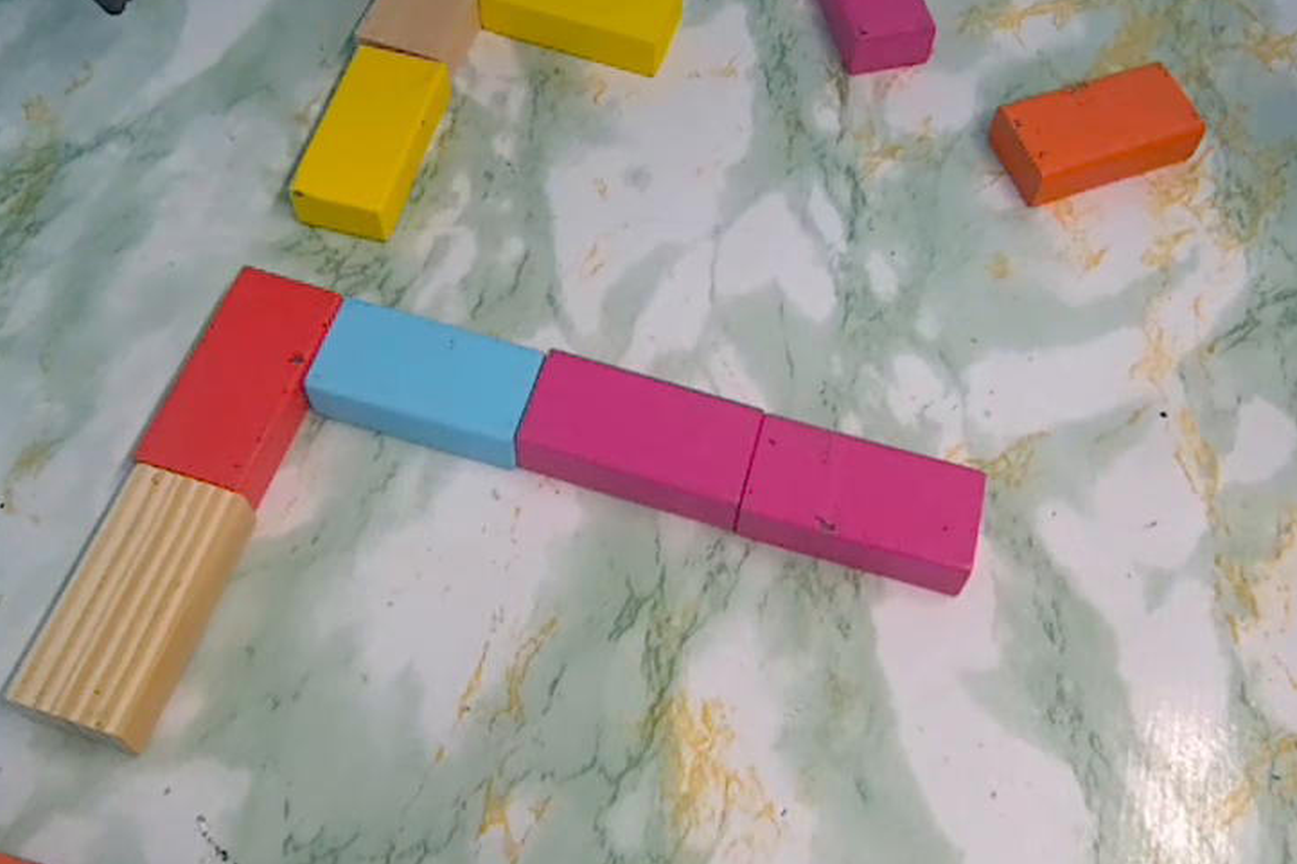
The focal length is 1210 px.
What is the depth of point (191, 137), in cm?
37.1
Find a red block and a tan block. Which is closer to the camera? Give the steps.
Red block: at (223, 428), depth ~ 30.8 cm
Tan block: at (115, 645), depth ~ 27.9 cm
Depths: 27.9 < 30.8
Answer: tan block
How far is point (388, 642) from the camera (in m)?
0.299
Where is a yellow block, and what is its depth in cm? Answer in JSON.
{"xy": [572, 2], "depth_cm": 38.8}
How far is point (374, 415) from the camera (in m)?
0.317
